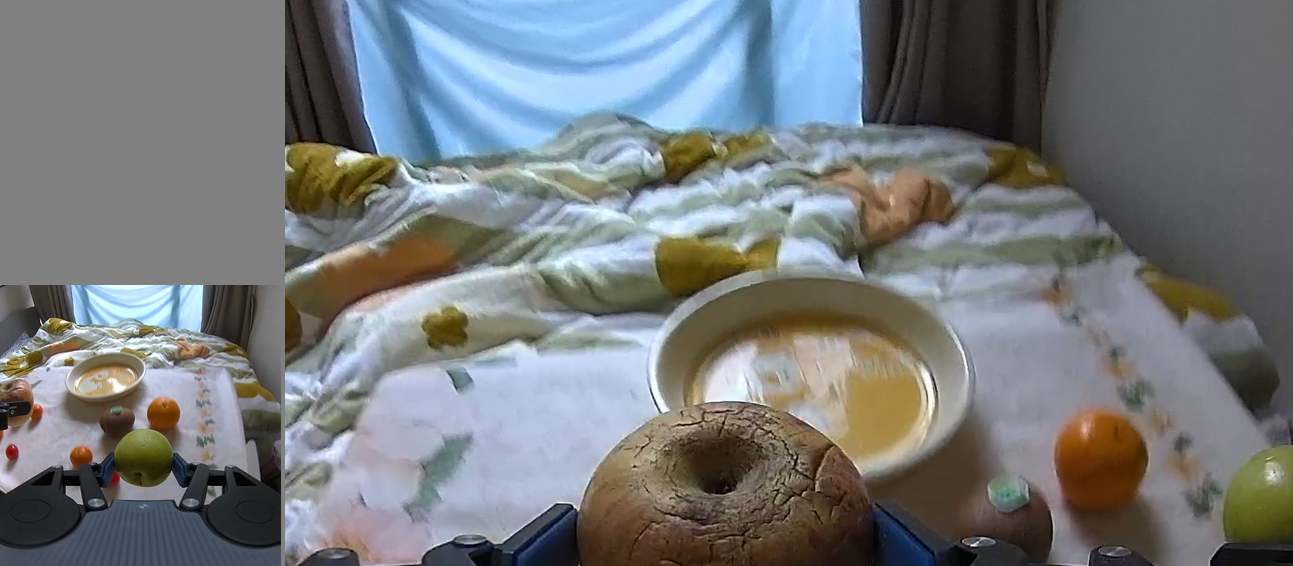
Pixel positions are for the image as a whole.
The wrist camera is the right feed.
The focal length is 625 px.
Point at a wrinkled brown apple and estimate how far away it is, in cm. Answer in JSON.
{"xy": [724, 533], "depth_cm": 11.7}
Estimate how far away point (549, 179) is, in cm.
104.6
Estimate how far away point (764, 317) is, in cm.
44.1
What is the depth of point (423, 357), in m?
0.73
